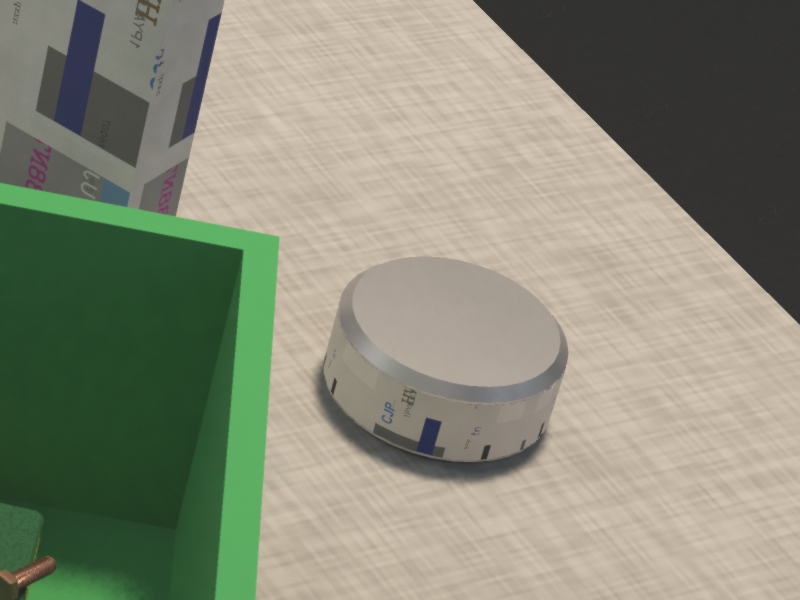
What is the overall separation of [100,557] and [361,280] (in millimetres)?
164

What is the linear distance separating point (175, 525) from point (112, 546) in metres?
0.025

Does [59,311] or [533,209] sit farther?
[533,209]

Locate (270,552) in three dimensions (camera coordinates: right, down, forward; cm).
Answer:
(-4.4, 8.5, 114.9)

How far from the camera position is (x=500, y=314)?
4.040 ft

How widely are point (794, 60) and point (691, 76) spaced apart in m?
0.116

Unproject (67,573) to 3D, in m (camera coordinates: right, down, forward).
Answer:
(-0.109, 0.089, 1.112)

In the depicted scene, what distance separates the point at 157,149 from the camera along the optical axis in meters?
1.207

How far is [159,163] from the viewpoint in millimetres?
1214

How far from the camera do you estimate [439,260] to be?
1251 millimetres

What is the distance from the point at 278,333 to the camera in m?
1.252

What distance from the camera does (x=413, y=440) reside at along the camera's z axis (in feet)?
3.943

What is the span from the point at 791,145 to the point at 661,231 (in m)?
1.519

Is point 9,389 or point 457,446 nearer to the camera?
point 9,389

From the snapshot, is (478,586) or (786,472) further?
(786,472)

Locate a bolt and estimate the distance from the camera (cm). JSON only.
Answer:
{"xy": [24, 577], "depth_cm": 104.2}

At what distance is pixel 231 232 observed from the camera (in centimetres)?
108.3

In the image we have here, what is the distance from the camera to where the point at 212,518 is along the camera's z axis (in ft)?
3.276
